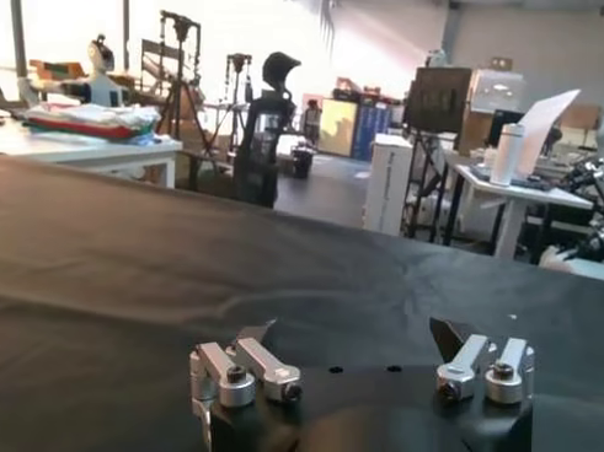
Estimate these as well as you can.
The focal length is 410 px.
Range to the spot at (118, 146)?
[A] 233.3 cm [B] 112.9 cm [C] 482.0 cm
[B] 112.9 cm
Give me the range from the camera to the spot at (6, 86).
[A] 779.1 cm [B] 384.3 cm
[B] 384.3 cm
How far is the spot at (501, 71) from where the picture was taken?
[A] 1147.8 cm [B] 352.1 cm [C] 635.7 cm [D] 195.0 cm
[C] 635.7 cm
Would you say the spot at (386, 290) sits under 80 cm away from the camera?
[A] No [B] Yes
[B] Yes
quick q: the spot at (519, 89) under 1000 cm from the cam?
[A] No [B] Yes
[B] Yes
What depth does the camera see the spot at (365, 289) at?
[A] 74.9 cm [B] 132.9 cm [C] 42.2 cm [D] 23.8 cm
[C] 42.2 cm
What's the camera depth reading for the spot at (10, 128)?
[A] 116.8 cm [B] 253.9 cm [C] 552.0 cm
[A] 116.8 cm
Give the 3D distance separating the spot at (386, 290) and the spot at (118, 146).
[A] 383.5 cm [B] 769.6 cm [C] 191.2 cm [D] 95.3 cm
[D] 95.3 cm
